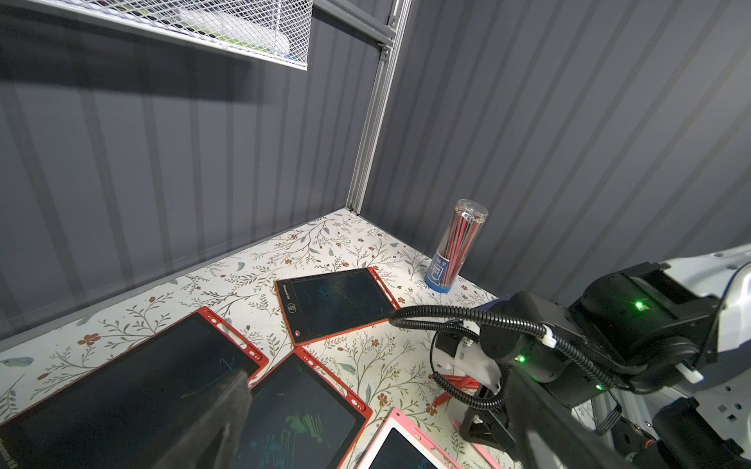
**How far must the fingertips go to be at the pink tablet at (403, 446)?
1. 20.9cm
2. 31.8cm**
2.

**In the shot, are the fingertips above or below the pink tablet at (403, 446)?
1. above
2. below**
1.

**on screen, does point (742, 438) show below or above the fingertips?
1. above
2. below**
2.

